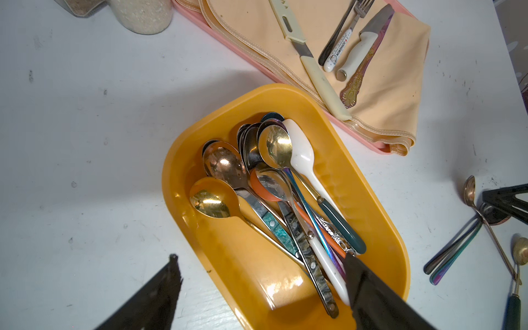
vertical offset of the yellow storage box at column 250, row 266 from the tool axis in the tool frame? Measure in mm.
105 millimetres down.

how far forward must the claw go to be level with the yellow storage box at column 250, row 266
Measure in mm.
Roughly 74 millimetres.

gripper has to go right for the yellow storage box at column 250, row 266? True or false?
False.

